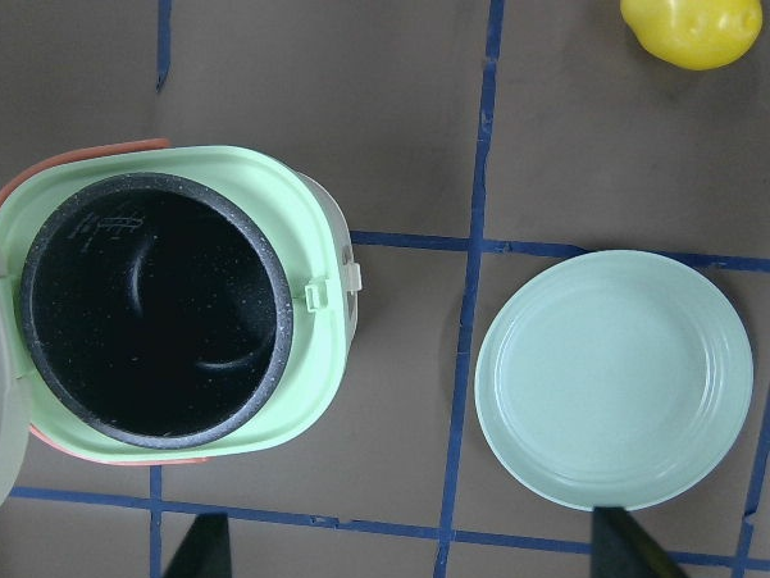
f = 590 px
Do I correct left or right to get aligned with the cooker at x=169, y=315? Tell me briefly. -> My answer: left.
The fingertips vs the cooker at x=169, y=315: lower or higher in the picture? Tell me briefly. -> In the picture, the fingertips appear lower than the cooker at x=169, y=315.
